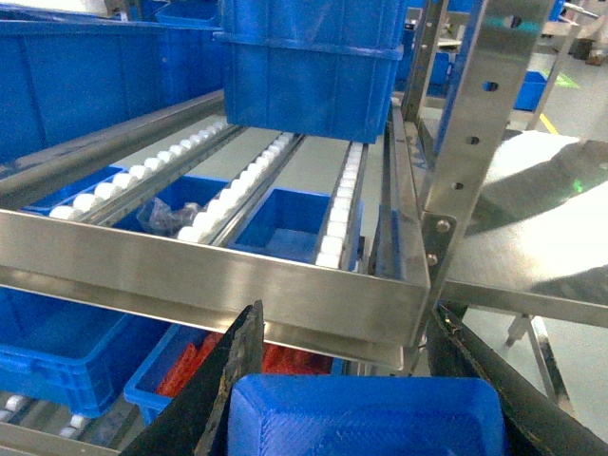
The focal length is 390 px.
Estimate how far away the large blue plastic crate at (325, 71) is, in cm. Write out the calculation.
Actual span ≈ 31.8 cm
Edge pixels: (225, 71), (395, 71)
Apparent span = 395 − 225 = 170 px
Distance from the camera = focal length × actual span ÷ apparent span = 390 × 31.8 ÷ 170 = 73.0 cm
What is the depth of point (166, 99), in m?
0.81
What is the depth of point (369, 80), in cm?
68.5
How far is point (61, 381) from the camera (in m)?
0.71
